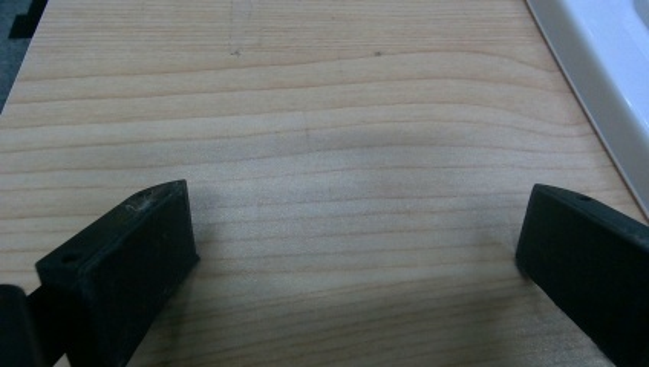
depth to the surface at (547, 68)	13 centimetres
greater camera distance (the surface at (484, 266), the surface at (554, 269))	the surface at (484, 266)
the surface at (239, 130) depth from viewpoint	11 centimetres
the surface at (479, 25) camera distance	14 centimetres
